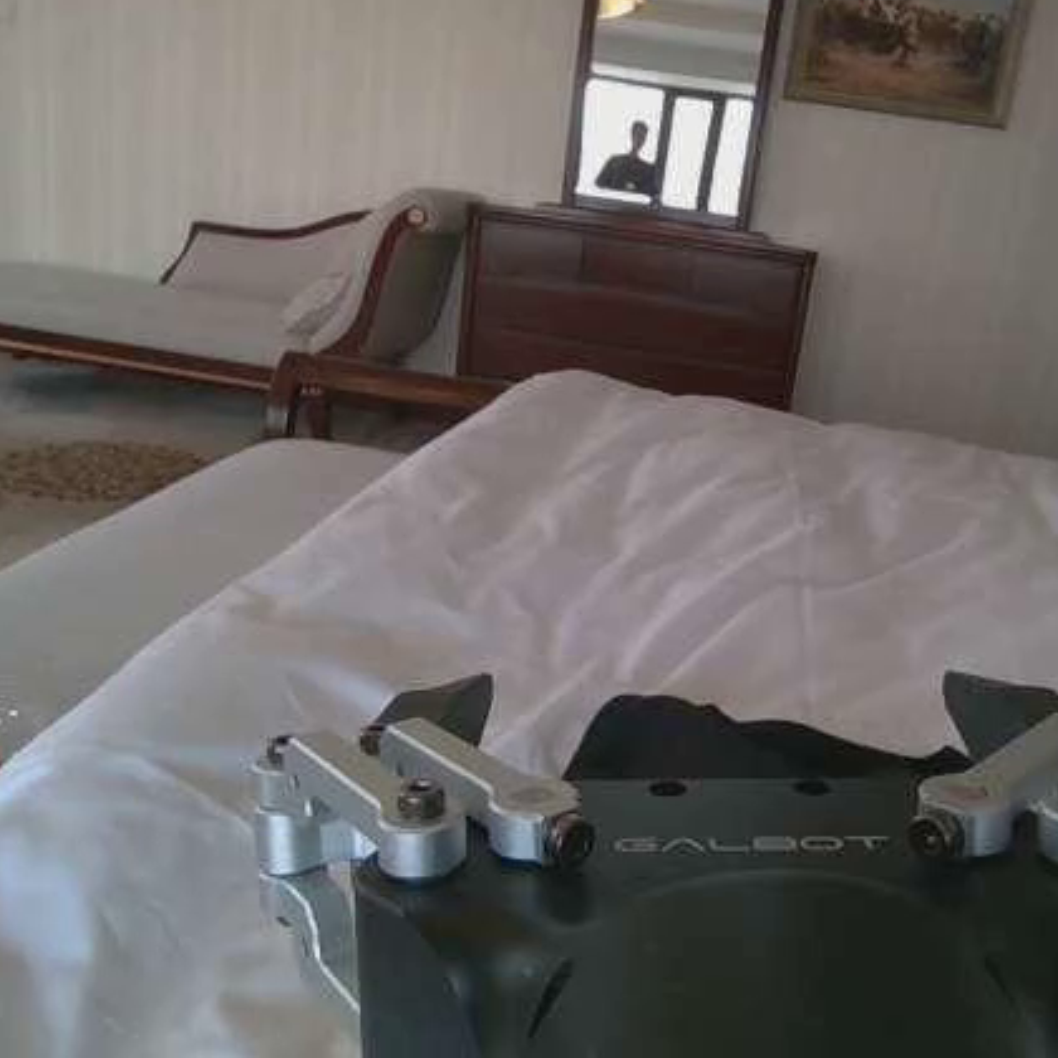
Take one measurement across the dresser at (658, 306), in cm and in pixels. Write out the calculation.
Physical span ≈ 111.5 cm
Edge pixels: (464, 286), (802, 321)
Apparent span = sqrt((802 - 464)^2 + (321 - 286)^2) = 340 px
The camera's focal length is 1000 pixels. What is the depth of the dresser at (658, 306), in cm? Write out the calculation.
Depth = focal length * physical span / apparent span = 1000 * 111.5 / 340 = 327.9 cm
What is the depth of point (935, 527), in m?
1.236
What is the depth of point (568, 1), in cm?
346.4
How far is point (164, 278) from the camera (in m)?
3.724
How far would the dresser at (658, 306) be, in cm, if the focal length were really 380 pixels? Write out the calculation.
Depth = focal length * physical span / apparent span = 380 * 111.5 / 340 = 124.6 cm
